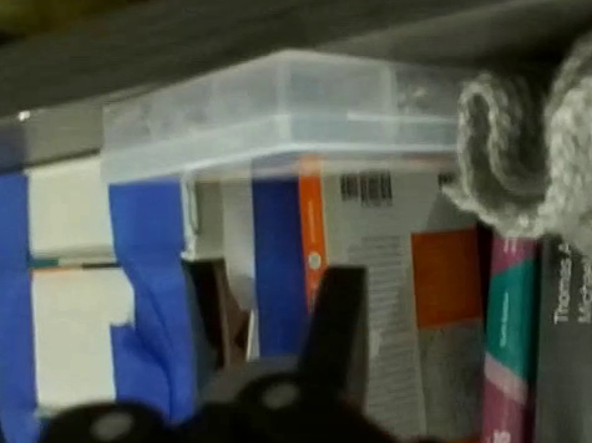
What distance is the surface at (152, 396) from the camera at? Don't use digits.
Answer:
Forty-one centimetres
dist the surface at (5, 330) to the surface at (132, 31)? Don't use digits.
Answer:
Twenty-eight centimetres
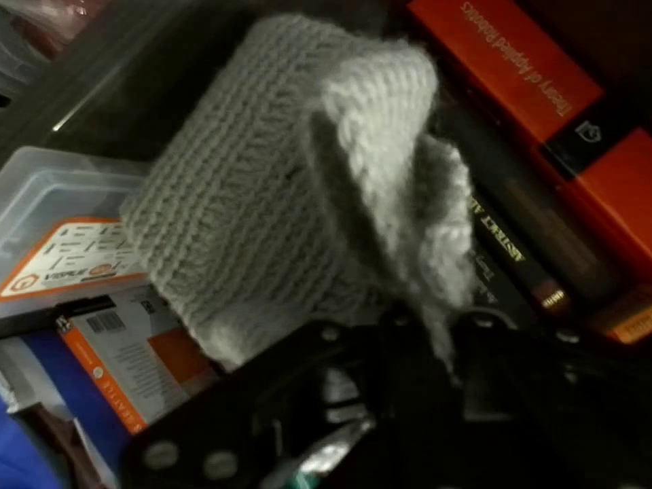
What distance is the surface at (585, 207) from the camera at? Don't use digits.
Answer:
Thirty-one centimetres
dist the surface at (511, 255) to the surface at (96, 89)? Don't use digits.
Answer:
Twenty-six centimetres
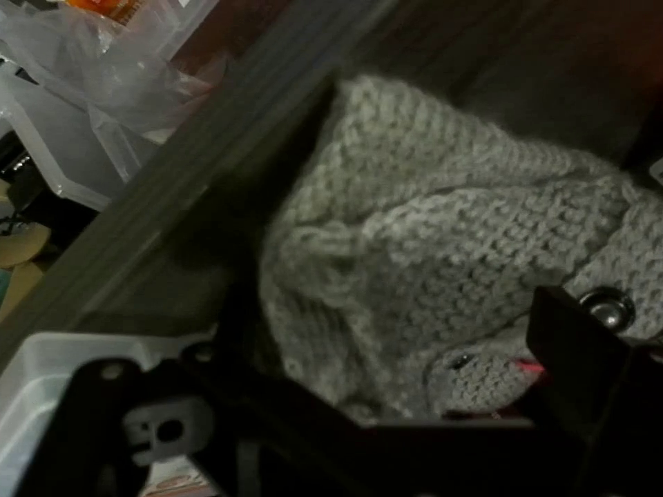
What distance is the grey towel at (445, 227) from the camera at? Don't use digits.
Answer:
Sixteen centimetres
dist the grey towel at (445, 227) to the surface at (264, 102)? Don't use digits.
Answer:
Seven centimetres
